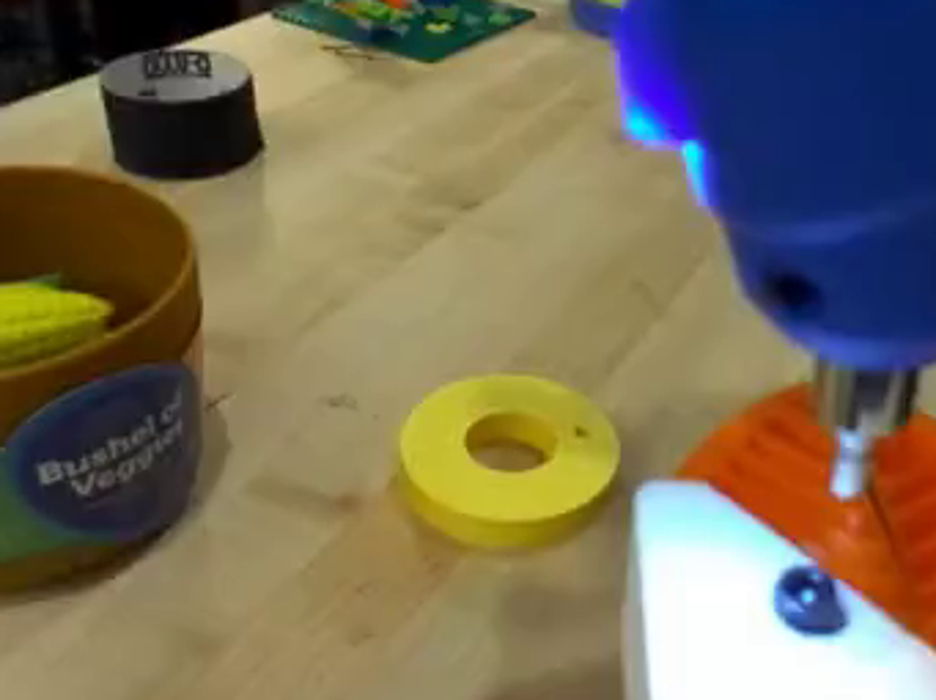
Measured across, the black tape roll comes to 8.2 centimeters.
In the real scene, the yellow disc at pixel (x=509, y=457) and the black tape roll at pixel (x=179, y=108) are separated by 30.7 centimeters, point to point.
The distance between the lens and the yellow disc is 41.6 centimeters.
